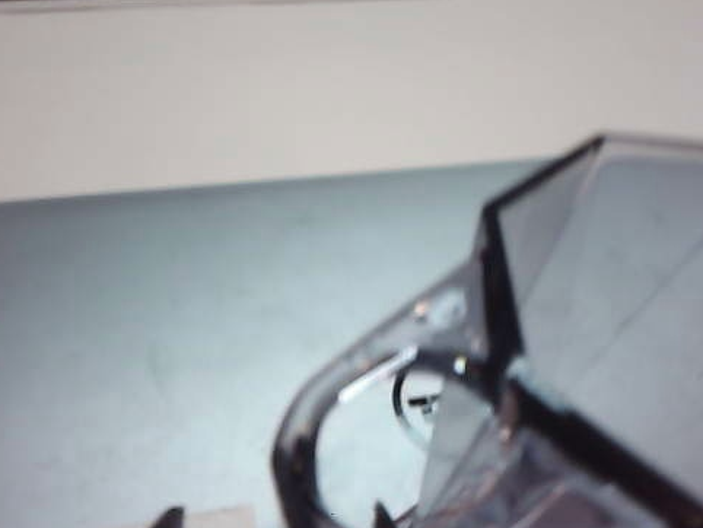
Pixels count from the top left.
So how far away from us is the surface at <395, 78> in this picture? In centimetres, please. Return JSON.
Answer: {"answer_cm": 37.2}
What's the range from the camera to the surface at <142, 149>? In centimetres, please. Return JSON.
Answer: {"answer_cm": 30.3}
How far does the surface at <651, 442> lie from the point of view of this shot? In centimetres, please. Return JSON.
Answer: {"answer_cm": 19.2}
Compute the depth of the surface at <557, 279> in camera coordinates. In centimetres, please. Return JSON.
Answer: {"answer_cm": 23.7}
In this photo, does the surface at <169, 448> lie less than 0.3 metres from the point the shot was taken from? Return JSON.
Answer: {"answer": true}
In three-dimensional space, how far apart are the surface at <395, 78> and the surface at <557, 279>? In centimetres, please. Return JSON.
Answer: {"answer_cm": 18.1}
